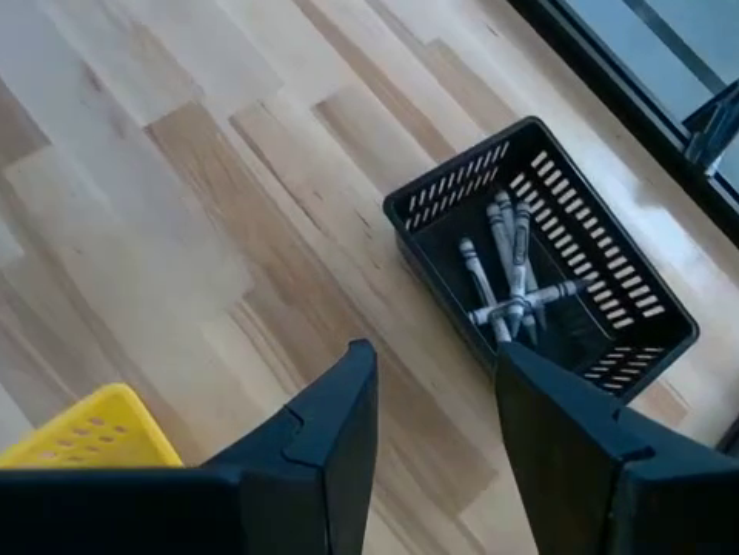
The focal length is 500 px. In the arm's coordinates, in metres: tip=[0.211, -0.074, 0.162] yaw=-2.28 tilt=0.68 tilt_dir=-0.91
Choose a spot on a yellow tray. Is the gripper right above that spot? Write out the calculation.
Yellow tray: pixel (105, 433)
Where the gripper would land: (364, 404)
Error right in the image: about -0.121 m
Error up in the image: about -0.017 m
Image right, in the arm's axes = (cos(yaw), sin(yaw)) = (cos(-2.28), sin(-2.28)) = (-0.651, -0.759)
Image up, in the arm's axes = (-sin(yaw), cos(yaw)) = (0.759, -0.651)
Move = error right * image right + error up * image up = -0.121 * (-0.651, -0.759) + (-0.017) * (0.759, -0.651) = (0.066, 0.103) m
New position = tip + move = (0.211, -0.074) + (0.066, 0.103) = (0.277, 0.029) m
Distance to move = sqrt(0.066^2 + 0.103^2) = 0.122 m
Lined up (within 0.02 m)? 0.122 >= 0.02, so no
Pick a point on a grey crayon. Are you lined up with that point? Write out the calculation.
Grey crayon: pixel (468, 252)
Where the gripper would land: (364, 404)
Error right in the image: about 0.060 m
Error up in the image: about 0.090 m
Image right, in the arm's axes = (cos(yaw), sin(yaw)) = (cos(-2.28), sin(-2.28)) = (-0.651, -0.759)
Image up, in the arm's axes = (-sin(yaw), cos(yaw)) = (0.759, -0.651)
Move = error right * image right + error up * image up = 0.060 * (-0.651, -0.759) + 0.090 * (0.759, -0.651) = (0.029, -0.104) m
New position = tip + move = (0.211, -0.074) + (0.029, -0.104) = (0.240, -0.178) m
Distance to move = sqrt(0.029^2 + (-0.104)^2) = 0.108 m
Lined up (within 0.02 m)? 0.108 >= 0.02, so no
